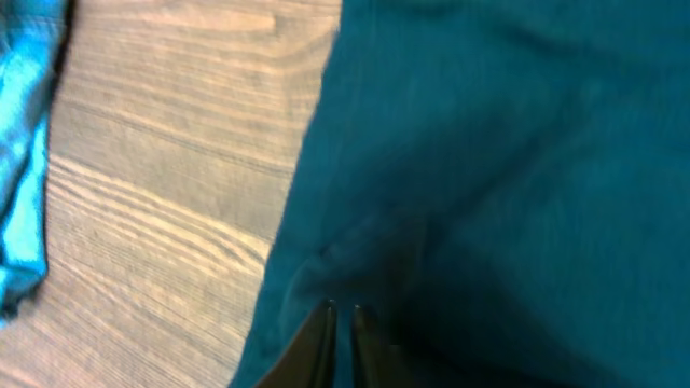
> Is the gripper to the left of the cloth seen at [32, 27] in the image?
No
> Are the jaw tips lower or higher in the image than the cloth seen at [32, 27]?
Lower
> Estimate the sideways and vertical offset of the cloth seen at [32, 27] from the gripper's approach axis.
204 mm to the left; 70 mm up
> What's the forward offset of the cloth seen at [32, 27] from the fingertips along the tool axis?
180 mm
